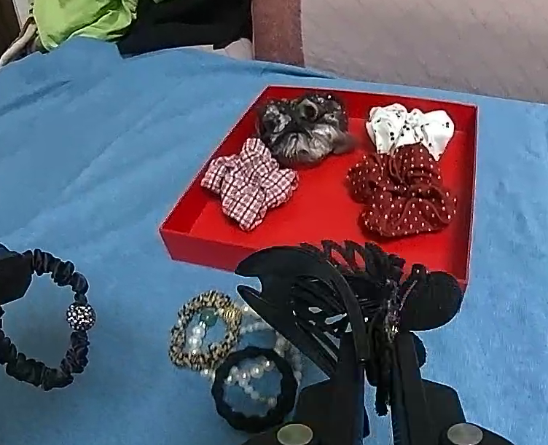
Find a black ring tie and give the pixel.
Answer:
(253, 391)

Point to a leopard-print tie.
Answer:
(202, 329)

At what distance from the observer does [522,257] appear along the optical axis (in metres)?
0.31

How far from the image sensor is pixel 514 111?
47.1cm

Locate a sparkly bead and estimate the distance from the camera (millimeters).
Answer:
(81,317), 176 millimeters

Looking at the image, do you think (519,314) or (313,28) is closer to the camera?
(519,314)

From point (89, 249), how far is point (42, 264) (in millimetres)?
230

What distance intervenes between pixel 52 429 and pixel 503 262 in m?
0.36

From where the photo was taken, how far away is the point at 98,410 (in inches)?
10.87

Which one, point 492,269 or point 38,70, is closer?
point 492,269

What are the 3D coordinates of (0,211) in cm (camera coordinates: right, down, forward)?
(-32.2, -1.4, 45.2)

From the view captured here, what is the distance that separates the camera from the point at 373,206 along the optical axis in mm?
352

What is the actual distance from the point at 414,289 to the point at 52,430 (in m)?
0.28

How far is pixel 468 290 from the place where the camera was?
30.4cm

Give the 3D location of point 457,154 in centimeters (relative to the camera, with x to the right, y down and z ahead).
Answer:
(18.0, -6.9, 41.4)

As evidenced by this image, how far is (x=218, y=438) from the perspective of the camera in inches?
9.98

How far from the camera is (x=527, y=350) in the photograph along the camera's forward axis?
258 mm

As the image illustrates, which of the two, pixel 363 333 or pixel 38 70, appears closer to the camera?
pixel 363 333

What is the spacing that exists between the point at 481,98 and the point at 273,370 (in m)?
0.43

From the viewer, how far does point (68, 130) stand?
0.55 metres
